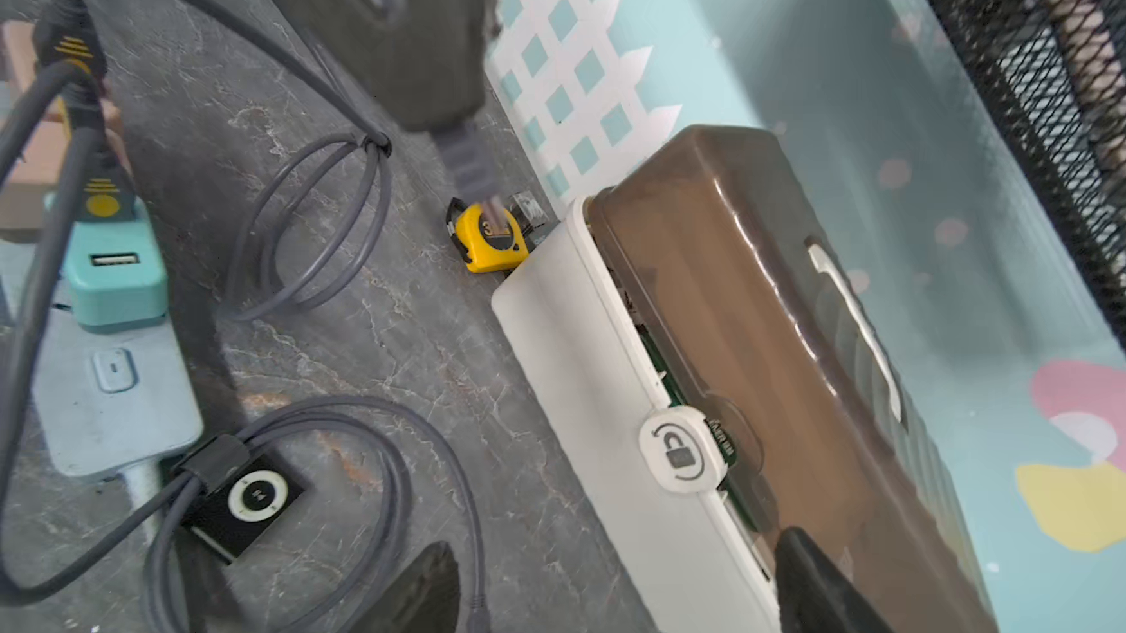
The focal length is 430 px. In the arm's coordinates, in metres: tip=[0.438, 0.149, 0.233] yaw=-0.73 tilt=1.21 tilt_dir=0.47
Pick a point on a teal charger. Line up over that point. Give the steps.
Teal charger: at (113, 270)
Where the gripper would land: (323, 610)
Gap right in the image: about -0.126 m
Gap up in the image: about 0.097 m
Image right, in the arm's axes = (cos(yaw), sin(yaw)) = (cos(-0.73), sin(-0.73)) = (0.745, -0.667)
Image up, in the arm's axes = (-sin(yaw), cos(yaw)) = (0.667, 0.745)
Move = gap right * image right + gap up * image up = -0.126 * (0.745, -0.667) + 0.097 * (0.667, 0.745) = (-0.029, 0.156) m
Goal = tip + move = (0.438, 0.149) + (-0.029, 0.156) = (0.409, 0.305) m
Distance to move = sqrt((-0.029)^2 + 0.156^2) = 0.159 m
Lined up to begin with (within 0.02 m)? 0.159 >= 0.02, so no
